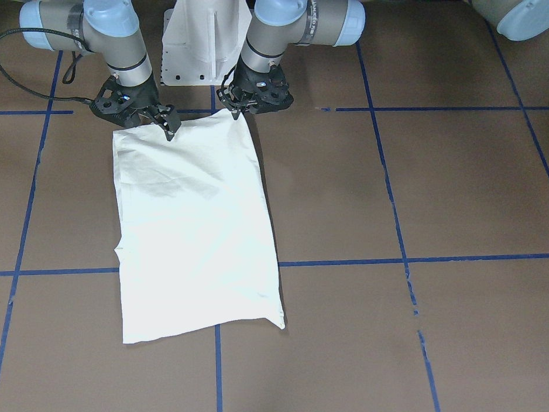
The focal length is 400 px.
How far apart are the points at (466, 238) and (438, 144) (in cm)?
24.5
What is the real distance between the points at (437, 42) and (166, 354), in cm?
107.9
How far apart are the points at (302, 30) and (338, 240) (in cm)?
43.0
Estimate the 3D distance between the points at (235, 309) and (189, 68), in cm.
62.0
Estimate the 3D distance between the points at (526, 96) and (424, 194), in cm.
44.9
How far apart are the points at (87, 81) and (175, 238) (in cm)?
48.8
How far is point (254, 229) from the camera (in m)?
0.856
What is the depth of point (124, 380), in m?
0.736
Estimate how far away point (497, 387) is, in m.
0.759
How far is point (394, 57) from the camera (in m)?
1.110
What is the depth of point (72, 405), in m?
0.716
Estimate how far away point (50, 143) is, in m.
0.935
